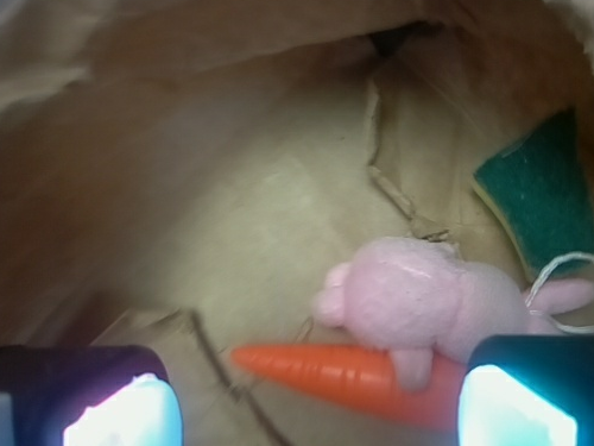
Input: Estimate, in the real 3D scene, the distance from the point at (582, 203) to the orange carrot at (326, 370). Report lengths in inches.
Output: approximately 4.5 inches
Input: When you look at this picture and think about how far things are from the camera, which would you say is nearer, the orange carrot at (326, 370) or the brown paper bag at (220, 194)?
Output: the orange carrot
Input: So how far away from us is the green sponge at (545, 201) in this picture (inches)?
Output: approximately 5.5 inches
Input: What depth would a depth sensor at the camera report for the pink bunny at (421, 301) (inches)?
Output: approximately 5.1 inches
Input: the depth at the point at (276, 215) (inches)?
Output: approximately 6.9 inches
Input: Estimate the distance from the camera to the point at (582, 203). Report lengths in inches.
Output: approximately 5.3 inches
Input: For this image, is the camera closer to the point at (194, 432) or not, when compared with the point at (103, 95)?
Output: no
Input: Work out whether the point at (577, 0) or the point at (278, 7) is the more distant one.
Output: the point at (278, 7)
